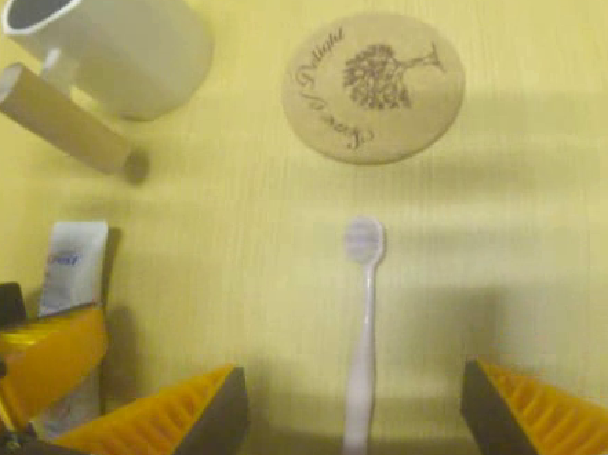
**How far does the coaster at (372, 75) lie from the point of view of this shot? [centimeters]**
21.3 cm

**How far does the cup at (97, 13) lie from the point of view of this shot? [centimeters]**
14.7 cm

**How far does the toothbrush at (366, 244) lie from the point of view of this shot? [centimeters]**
18.7 cm

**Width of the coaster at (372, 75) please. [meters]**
0.089 m

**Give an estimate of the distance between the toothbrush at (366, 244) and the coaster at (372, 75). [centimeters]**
9.3 cm

